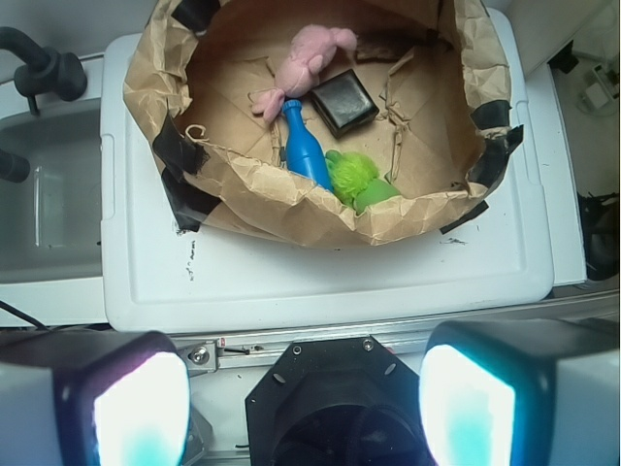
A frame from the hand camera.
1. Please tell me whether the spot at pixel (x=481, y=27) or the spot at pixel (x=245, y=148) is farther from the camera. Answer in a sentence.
The spot at pixel (x=245, y=148) is further away.
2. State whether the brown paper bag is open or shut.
It is open
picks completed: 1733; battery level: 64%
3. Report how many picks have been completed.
1733 picks have been completed.
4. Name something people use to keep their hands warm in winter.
A pair of mittens
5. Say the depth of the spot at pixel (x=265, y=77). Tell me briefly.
About 31 cm from the camera.
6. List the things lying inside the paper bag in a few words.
Pink plush toy, blue bottle, black box-like item, fuzzy green toy
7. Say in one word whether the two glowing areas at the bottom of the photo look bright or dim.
Bright
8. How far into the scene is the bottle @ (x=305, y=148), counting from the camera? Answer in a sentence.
It's about 28 cm away.
